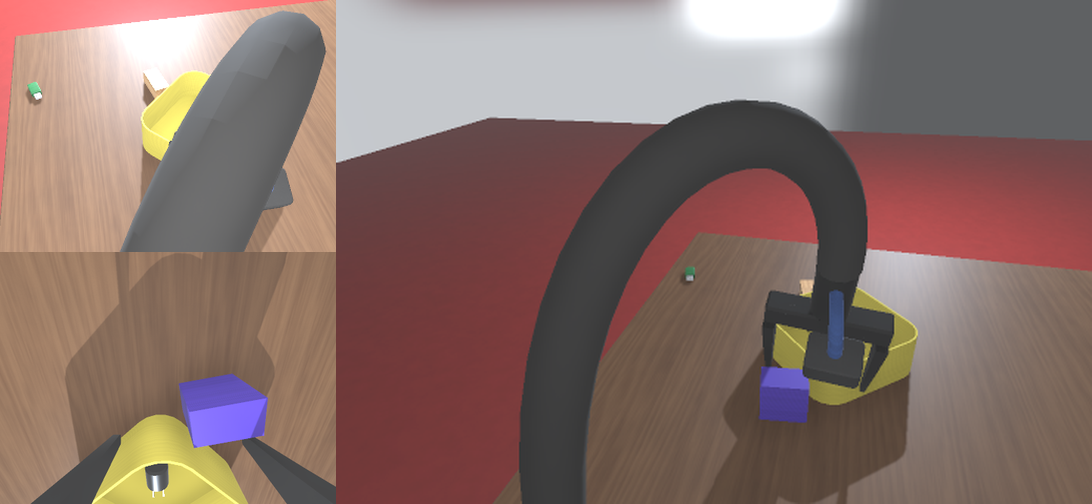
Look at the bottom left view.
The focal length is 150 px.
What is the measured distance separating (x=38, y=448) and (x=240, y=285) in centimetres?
27.5

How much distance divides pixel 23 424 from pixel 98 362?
0.378 ft

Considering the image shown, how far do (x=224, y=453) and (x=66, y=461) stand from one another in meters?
0.204

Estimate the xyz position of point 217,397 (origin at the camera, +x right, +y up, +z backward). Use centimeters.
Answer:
(3.9, -1.6, -11.9)

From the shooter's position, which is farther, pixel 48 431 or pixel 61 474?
pixel 61 474

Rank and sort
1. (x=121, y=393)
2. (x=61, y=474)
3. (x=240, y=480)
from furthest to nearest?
(x=240, y=480) → (x=61, y=474) → (x=121, y=393)

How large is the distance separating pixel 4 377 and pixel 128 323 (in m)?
0.131

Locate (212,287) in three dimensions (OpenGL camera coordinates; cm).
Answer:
(3.7, 7.7, -12.7)

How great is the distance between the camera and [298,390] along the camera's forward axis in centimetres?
17.1

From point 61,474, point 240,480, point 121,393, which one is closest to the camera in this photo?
point 121,393

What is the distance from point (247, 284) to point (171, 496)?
279mm

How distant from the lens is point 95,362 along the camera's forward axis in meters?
0.142

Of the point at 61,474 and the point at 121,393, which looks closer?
the point at 121,393

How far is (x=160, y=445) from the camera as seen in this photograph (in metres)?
0.126

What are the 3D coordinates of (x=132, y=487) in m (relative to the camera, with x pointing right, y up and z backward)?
(-0.050, -0.153, -0.204)

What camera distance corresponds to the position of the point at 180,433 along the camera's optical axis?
15.0 centimetres

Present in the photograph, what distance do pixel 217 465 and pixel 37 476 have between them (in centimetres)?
22.8

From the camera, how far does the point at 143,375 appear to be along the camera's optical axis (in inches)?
5.91

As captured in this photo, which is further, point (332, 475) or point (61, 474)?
point (332, 475)

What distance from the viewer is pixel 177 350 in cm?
14.4

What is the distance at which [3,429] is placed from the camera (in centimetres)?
16.0

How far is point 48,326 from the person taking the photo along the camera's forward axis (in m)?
0.128

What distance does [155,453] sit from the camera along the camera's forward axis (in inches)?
4.67
